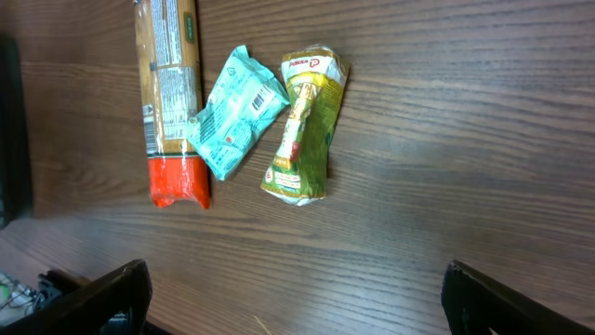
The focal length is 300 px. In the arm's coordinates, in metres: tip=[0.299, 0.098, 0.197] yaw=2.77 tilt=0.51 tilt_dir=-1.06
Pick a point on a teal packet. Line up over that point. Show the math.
Teal packet: at (248, 98)
Spot straight below the gripper: (382, 180)
Offset right in the picture ≈ -0.131 m
Offset up in the picture ≈ 0.080 m
Picture right, in the arm's axes = (cos(yaw), sin(yaw)) = (cos(2.77), sin(2.77)) = (-0.932, 0.363)
Picture up, in the arm's axes = (-sin(yaw), cos(yaw)) = (-0.363, -0.932)
Move = offset right × picture right + offset up × picture up = -0.131 × (-0.932, 0.363) + 0.080 × (-0.363, -0.932) = (0.093, -0.122) m
New position = tip + move = (0.299, 0.098) + (0.093, -0.122) = (0.392, -0.024) m
Distance to move = √(0.093² + (-0.122)²) = 0.153 m
Lined up already (within 0.02 m)? 0.153 ≥ 0.02, so no
